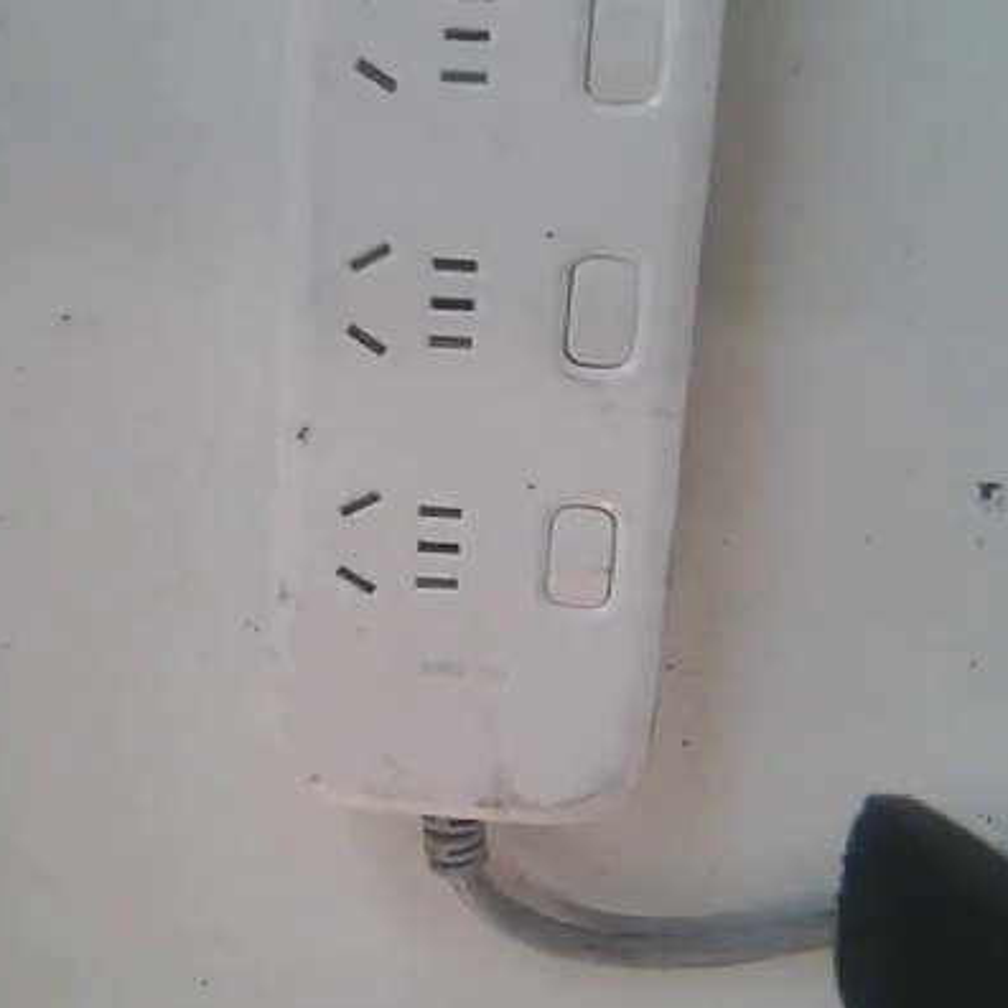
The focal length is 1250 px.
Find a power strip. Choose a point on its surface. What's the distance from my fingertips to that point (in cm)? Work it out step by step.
Where the fingertips would meet: at (390, 887), depth ≈ 12.0 cm
Power strip: at (505, 171), depth ≈ 20.5 cm
Forward = object depth - fingertip depth = 20.5 - 12.0 = 8.5 cm
Right of the fingertips ≈ 2.0 cm
Down from the fingertips ≈ -9.4 cm
Distance = sqrt(forward^2 + right^2 + down^2) = sqrt(8.5^2 + 2.0^2 + (-9.4)^2) = 12.8 cm
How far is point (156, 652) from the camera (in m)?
0.26
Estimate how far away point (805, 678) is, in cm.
24.2
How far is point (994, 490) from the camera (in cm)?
23.3
